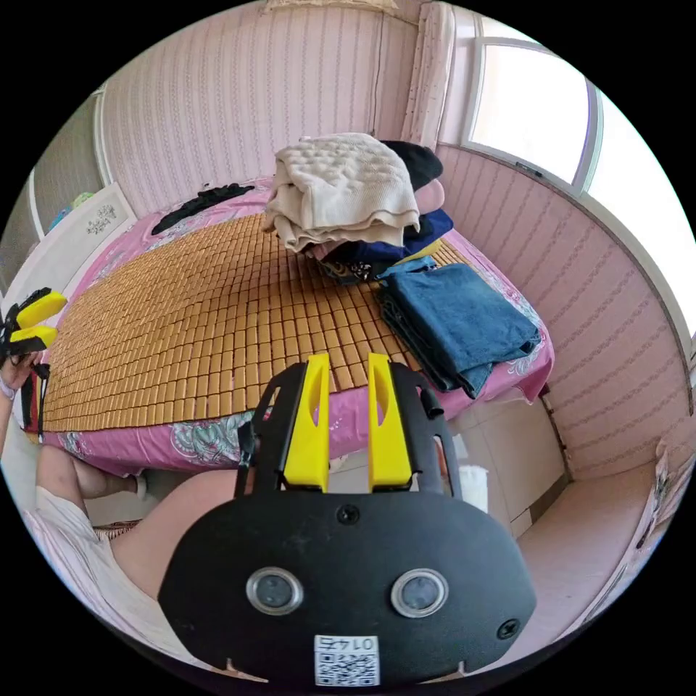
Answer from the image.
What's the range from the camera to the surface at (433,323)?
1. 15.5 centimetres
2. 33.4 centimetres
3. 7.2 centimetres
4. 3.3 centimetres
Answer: 2.
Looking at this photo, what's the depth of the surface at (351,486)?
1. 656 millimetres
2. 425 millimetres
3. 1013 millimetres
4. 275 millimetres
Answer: 1.
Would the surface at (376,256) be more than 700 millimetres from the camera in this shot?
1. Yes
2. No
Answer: 2.
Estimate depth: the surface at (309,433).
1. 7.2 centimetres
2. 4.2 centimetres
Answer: 1.
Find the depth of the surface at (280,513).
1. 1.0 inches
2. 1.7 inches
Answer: 2.
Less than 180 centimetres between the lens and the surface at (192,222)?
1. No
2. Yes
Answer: 2.
